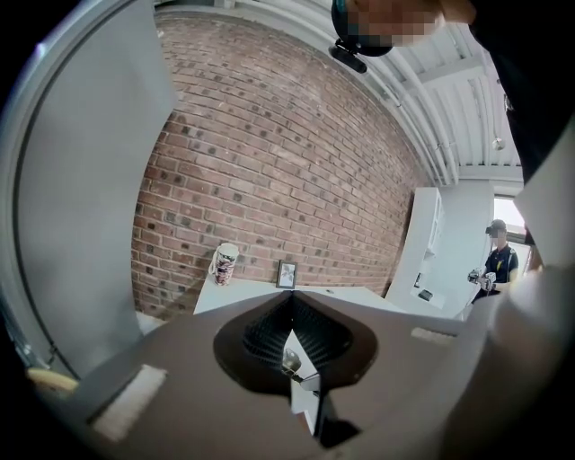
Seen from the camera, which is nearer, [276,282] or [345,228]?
[276,282]

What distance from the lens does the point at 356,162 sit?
0.83 meters

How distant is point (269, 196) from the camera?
64.8cm

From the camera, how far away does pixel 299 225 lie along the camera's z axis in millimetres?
736

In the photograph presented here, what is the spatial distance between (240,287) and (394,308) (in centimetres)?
98.2

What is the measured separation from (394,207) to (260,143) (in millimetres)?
1280

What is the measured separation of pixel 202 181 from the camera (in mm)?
521

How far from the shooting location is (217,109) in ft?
1.56

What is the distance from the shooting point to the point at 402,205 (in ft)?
3.81

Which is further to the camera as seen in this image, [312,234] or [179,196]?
[312,234]

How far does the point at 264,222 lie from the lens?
2.166 feet

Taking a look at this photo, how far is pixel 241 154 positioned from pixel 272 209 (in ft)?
1.00

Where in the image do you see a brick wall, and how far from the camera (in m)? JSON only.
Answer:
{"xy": [269, 179], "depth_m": 0.633}

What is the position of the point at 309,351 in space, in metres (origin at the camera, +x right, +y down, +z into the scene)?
(0.015, 0.092, 0.079)

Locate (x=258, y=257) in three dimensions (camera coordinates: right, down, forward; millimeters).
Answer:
(-156, 153, 675)

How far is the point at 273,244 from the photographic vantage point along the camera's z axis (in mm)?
697

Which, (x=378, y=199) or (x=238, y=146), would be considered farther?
(x=378, y=199)

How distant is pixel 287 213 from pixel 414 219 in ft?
4.62
